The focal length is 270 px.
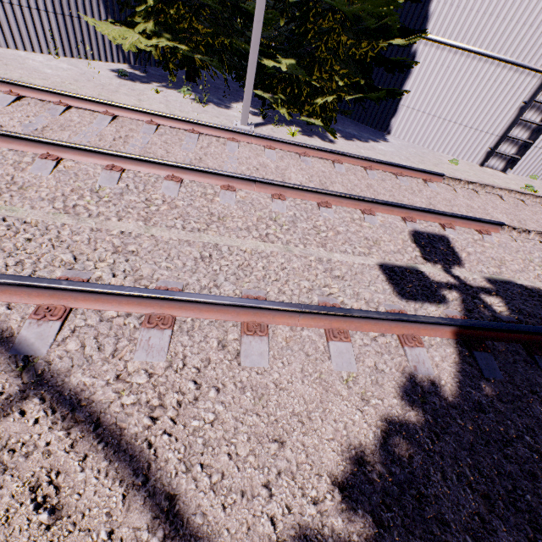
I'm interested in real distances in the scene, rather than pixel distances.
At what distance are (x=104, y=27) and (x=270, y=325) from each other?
30.0 ft

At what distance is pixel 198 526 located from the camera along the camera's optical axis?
144 cm

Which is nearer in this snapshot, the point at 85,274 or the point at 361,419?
the point at 361,419

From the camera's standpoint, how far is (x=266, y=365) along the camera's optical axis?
7.13 feet

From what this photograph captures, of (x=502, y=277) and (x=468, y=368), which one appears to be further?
(x=502, y=277)

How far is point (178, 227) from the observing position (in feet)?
11.1

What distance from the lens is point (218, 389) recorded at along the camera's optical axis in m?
1.97

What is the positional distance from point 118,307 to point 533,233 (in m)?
7.09

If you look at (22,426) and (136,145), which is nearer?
(22,426)

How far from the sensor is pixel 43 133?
4176mm

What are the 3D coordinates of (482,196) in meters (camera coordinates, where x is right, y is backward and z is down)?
(5.18, -6.64, -1.84)

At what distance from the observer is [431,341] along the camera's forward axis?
275 centimetres

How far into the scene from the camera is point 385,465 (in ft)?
6.06

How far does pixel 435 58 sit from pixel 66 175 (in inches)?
426

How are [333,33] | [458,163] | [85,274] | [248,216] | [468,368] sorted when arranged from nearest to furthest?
[85,274]
[468,368]
[248,216]
[333,33]
[458,163]

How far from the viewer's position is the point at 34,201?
315 cm

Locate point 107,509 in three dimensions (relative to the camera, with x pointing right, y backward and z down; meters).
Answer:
(-0.85, -1.41, 1.24)

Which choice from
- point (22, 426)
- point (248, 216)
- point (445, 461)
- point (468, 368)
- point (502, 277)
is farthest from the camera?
point (502, 277)

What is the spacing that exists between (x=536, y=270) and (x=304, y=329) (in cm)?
473

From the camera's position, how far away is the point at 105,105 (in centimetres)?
509

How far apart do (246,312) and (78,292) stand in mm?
1323

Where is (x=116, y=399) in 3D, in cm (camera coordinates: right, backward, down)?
(-101, -178, 84)

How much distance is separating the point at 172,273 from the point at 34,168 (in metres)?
2.51
